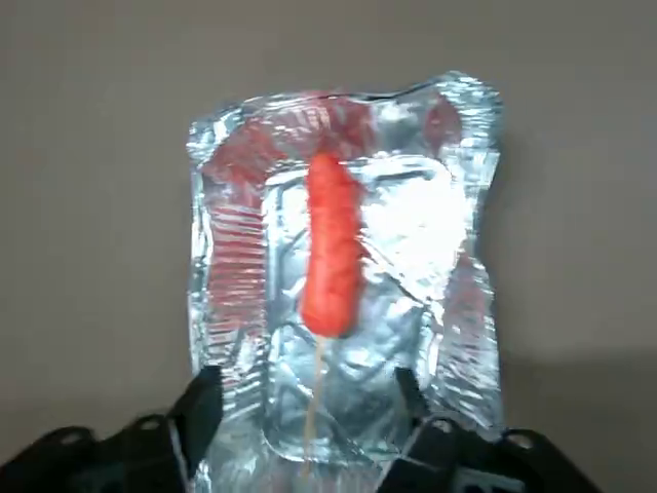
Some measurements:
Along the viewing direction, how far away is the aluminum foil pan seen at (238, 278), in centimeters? 22.1 centimeters
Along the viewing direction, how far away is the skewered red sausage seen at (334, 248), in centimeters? 21.7 centimeters
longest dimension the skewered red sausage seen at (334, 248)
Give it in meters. 0.100 meters
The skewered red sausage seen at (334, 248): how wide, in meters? 0.028 meters
